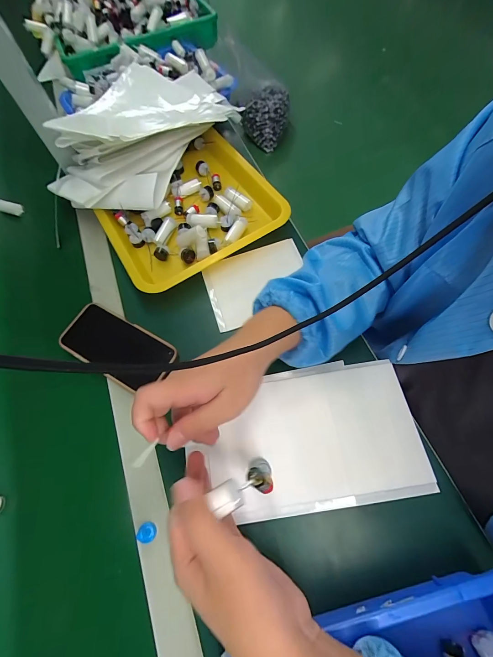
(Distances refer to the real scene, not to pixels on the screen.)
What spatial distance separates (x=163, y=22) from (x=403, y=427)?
0.991 meters

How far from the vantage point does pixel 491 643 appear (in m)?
0.252

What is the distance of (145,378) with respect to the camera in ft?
1.278

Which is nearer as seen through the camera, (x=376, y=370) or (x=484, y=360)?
(x=484, y=360)

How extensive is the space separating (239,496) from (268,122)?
6.423 ft

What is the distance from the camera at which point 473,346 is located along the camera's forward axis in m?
0.248

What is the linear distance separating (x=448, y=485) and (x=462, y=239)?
9.92 inches

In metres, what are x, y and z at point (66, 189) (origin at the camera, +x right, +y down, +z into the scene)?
(-0.301, -0.234, 0.505)

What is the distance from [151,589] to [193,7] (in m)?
1.152

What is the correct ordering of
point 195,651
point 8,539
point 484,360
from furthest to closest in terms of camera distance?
point 8,539 → point 195,651 → point 484,360

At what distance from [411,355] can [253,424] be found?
0.197m

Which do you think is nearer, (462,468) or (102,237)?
(462,468)

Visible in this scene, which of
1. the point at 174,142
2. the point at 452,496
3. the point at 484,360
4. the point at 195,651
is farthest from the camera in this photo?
the point at 174,142

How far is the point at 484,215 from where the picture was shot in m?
0.222

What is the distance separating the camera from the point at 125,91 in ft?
1.829

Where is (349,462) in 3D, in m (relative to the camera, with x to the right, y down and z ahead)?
(0.118, 0.152, 0.342)

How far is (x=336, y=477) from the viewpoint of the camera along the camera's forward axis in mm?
334

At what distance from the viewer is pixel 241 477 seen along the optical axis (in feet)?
1.081

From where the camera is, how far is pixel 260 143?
1740mm

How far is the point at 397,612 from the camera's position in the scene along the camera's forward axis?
235 millimetres

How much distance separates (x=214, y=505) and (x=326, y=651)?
0.111 metres

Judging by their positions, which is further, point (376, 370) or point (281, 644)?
point (376, 370)

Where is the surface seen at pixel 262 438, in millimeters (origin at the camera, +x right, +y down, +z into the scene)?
(19, 130, 357)
